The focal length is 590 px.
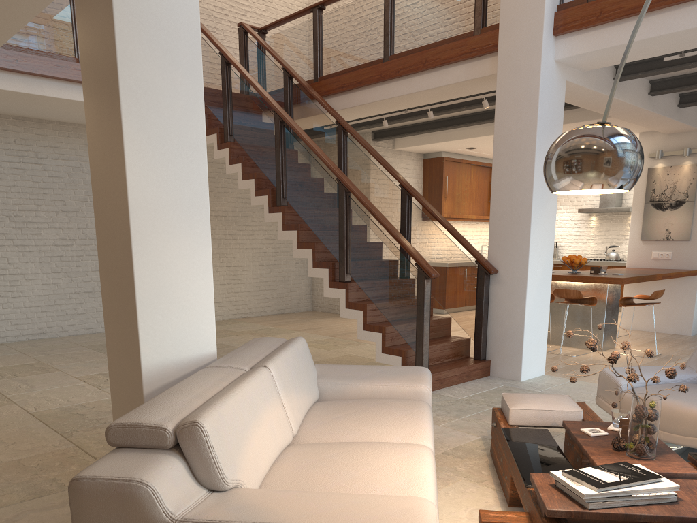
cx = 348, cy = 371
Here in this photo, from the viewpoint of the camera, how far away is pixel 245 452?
2.22 meters

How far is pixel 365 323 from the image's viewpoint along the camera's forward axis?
18.7 ft

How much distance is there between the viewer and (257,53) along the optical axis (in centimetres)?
776

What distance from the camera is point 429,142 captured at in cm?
948

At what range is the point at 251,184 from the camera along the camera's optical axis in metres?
6.71

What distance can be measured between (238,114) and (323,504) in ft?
19.8

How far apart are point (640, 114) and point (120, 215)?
635cm

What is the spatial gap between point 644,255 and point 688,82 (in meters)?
2.80

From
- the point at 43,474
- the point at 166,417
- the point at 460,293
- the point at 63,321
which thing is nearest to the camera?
the point at 166,417

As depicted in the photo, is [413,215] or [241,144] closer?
[413,215]

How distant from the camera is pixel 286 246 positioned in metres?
10.7

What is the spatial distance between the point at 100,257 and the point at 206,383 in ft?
4.05

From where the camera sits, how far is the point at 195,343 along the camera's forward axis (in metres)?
3.24

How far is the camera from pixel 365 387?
3595 millimetres

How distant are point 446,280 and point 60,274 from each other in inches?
213

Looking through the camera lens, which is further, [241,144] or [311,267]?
[241,144]

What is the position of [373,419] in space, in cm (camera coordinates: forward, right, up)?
(304, 13, -24)

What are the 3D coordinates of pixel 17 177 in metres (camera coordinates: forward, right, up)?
(7.64, -4.26, 2.51)

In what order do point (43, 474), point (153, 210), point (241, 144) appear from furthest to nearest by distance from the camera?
1. point (241, 144)
2. point (43, 474)
3. point (153, 210)

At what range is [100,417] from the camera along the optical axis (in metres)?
4.57

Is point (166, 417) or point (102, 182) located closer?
point (166, 417)

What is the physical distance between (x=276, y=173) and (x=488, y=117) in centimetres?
347

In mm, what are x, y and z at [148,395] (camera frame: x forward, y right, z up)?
(3105, -1046, -121)
